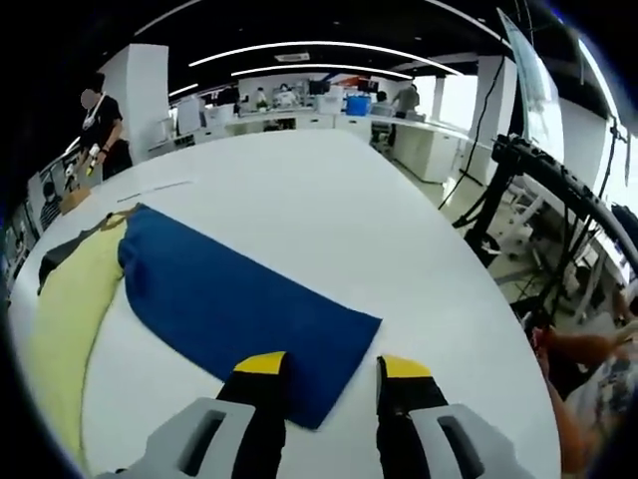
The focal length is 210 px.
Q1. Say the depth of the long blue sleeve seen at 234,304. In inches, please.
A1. About 6.0 inches

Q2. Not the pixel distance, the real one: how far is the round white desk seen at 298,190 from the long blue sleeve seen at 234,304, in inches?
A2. About 8.4 inches

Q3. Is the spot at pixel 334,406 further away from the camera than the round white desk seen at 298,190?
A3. No

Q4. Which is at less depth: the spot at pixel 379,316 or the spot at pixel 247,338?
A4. The spot at pixel 247,338

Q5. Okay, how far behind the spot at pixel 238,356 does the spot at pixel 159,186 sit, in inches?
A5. About 9.9 inches

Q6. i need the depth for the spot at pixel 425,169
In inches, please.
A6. About 91.9 inches

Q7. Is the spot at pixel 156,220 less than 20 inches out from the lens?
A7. Yes

